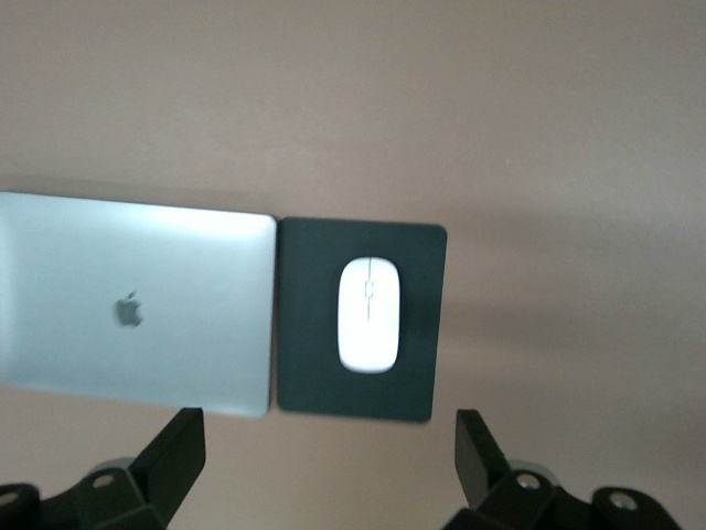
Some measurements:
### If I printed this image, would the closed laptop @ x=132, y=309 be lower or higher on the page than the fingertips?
Higher

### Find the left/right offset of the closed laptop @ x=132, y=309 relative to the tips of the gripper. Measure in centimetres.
left by 21.9

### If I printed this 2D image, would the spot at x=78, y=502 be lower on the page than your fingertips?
Yes

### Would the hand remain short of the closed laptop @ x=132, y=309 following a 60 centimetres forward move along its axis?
No

